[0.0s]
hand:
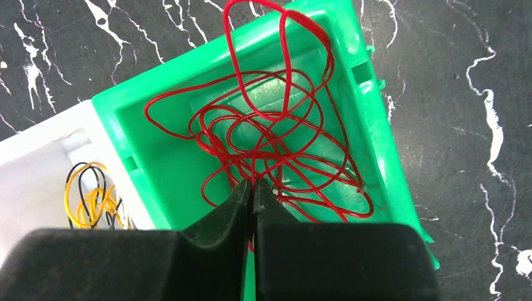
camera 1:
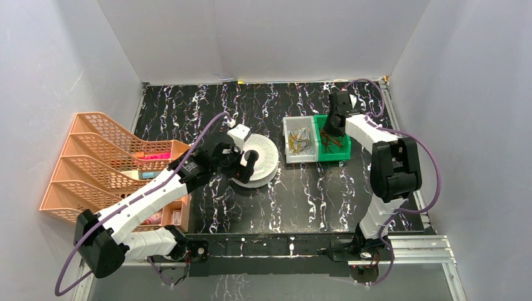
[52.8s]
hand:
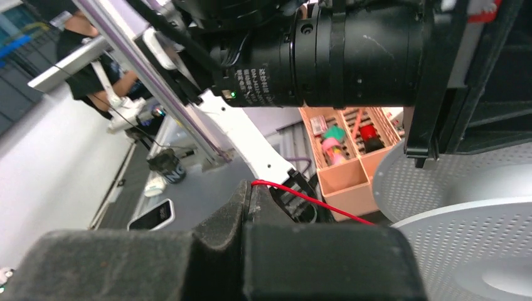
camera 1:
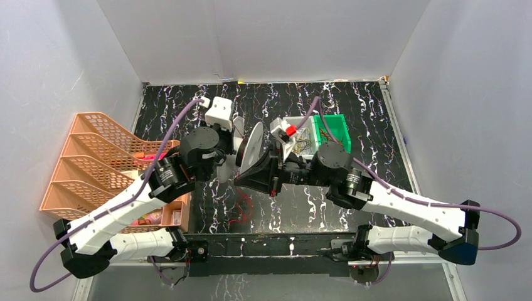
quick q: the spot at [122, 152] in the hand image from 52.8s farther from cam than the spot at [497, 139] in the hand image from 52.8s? Yep
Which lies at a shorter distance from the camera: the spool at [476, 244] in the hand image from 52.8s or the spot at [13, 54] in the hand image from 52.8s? The spool at [476, 244] in the hand image from 52.8s is closer to the camera.
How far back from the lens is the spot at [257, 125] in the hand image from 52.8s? It's 79.9 centimetres away.
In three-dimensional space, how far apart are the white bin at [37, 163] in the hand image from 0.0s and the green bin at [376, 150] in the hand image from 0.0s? 22.5 centimetres or so.
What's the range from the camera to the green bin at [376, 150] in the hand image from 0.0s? It's 11.1 centimetres away.
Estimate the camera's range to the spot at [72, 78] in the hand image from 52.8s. It's roughly 116.7 centimetres from the lens.
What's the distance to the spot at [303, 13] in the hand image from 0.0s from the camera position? Roughly 10.2 centimetres.
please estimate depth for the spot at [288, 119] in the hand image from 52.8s Around 79.0 centimetres.
